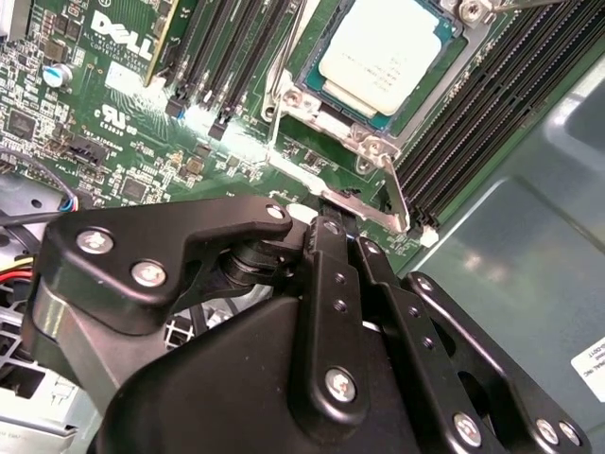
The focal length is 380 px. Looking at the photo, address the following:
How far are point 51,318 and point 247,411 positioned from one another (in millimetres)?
42

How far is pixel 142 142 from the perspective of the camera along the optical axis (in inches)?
7.37

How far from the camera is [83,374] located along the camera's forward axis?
0.066 metres

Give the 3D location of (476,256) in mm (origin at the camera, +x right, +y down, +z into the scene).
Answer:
(90, 16, 190)

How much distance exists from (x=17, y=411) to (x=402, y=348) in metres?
0.194

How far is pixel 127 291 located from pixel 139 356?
0.039 ft

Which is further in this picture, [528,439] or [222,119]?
[222,119]

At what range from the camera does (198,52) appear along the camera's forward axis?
16.2 cm

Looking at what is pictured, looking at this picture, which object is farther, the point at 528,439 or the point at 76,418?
the point at 76,418

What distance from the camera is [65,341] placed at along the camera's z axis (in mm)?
70

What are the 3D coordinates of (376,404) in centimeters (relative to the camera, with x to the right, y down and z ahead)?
(1.4, 3.4, 7.1)

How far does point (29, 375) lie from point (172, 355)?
0.575 ft

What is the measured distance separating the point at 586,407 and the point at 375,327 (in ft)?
0.276

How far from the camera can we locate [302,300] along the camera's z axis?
87 millimetres

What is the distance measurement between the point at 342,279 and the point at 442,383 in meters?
0.033

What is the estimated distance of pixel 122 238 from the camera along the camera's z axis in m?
0.074

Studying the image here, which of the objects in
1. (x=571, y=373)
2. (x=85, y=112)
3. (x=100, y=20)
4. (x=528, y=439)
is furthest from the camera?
(x=85, y=112)

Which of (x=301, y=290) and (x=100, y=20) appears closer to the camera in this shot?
(x=301, y=290)

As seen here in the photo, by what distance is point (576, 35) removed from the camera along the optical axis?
0.542 ft

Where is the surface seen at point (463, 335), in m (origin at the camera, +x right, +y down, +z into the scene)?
(0.045, 0.030, 0.103)

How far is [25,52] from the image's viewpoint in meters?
0.163

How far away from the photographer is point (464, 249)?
0.200 m

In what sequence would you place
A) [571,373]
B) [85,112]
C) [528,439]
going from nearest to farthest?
[528,439] < [571,373] < [85,112]
